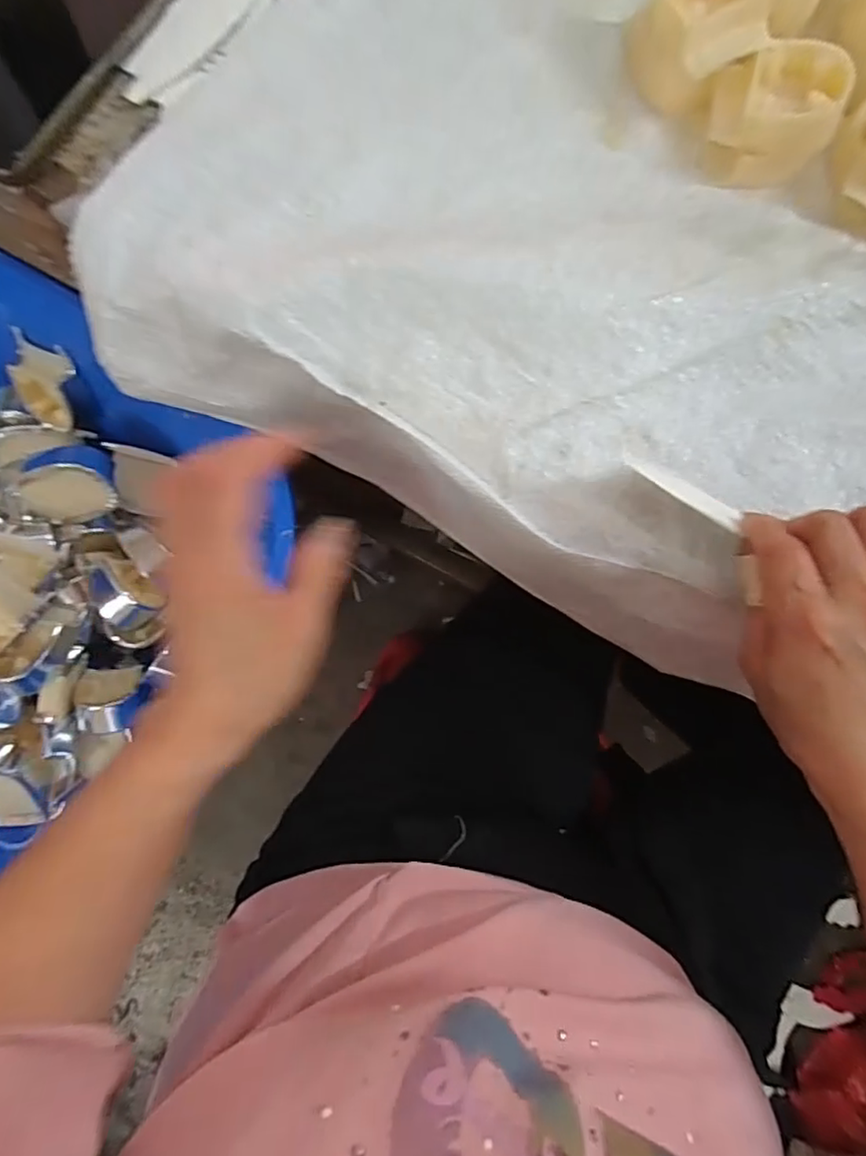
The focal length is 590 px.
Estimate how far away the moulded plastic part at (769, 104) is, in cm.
30.7
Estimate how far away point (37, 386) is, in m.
0.43
